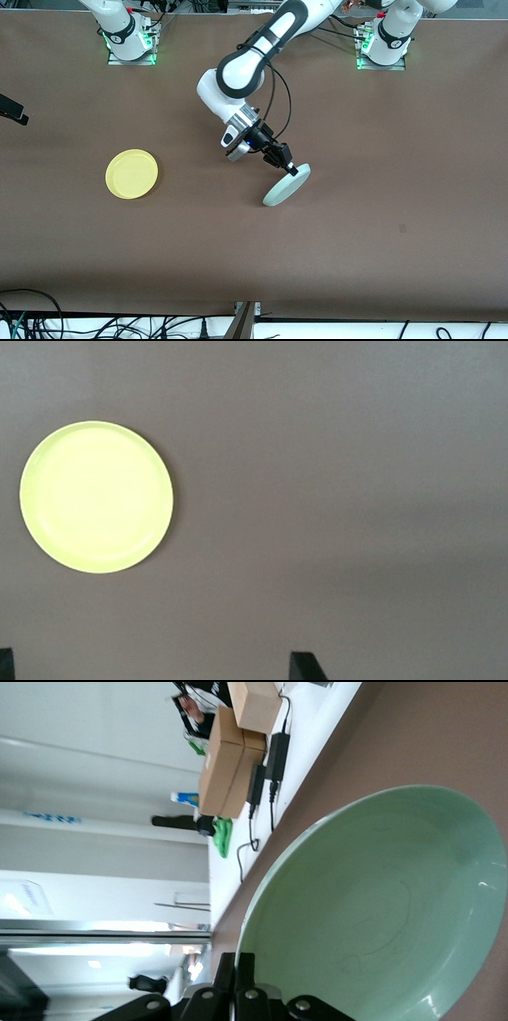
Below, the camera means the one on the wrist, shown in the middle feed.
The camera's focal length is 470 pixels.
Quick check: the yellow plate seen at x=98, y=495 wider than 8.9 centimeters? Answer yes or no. Yes
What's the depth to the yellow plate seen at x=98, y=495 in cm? 56.5
